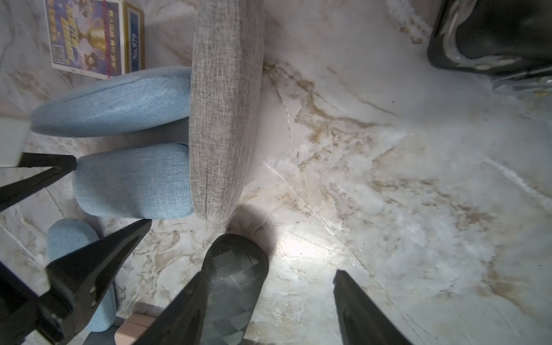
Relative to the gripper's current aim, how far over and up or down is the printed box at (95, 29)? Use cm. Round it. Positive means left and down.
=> [+15, -12]
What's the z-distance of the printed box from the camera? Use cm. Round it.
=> 17
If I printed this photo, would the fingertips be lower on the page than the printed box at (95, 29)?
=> yes
